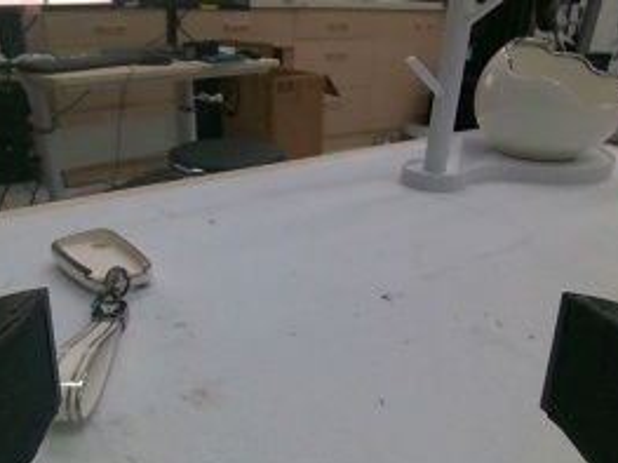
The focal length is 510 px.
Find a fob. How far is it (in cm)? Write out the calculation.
Pixel: (99, 259)
Edges: (55, 262), (144, 256)
Apparent size = √((144 - 55)² + (262 - 256)²) = 89 px
True size ≈ 5.4 cm
Distance = focal length · true size / apparent size = 510 · 5.4 / 89 = 30.9 cm
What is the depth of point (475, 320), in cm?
26.5
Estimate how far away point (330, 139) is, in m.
2.964
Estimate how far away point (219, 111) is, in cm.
228.1
